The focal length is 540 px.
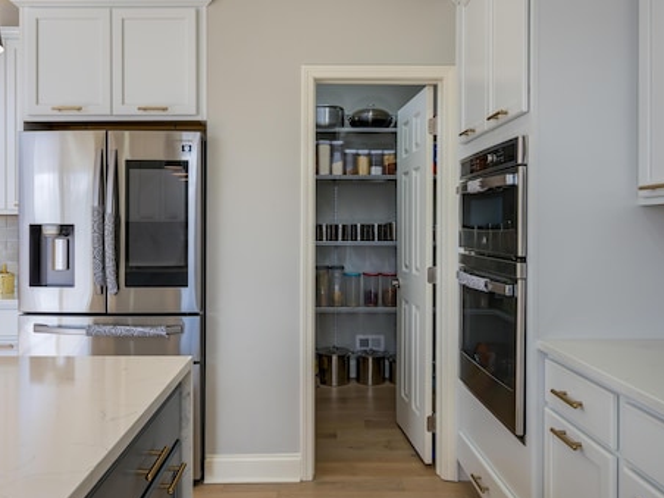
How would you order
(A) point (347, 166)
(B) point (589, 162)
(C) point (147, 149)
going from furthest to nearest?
(A) point (347, 166)
(C) point (147, 149)
(B) point (589, 162)

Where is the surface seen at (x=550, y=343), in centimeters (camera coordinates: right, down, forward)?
(72, 31, 184)

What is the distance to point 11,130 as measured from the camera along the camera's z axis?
3.10 meters

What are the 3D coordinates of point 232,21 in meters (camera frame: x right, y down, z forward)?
(-0.52, -1.18, 2.74)

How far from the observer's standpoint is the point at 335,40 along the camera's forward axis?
2.77m

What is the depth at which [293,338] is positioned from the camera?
2.82m

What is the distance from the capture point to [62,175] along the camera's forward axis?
8.55 ft

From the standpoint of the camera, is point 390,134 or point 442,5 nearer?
point 442,5

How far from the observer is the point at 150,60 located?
8.93 ft

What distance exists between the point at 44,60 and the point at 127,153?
71cm

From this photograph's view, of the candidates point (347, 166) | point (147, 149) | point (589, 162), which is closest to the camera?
point (589, 162)

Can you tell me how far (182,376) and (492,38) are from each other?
5.84 feet

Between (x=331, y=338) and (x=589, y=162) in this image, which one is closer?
(x=589, y=162)

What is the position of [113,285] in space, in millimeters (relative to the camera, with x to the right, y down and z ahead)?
(-1076, 180, 2613)

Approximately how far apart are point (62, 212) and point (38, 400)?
1.67 m

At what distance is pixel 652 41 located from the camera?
1.77 meters

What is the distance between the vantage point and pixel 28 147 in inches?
103

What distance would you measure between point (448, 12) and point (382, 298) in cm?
234

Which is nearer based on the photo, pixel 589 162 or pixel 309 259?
pixel 589 162

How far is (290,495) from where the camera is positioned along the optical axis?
2681 millimetres

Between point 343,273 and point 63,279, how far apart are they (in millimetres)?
2294

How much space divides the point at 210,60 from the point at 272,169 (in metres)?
0.65

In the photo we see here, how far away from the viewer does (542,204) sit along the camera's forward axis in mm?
1862
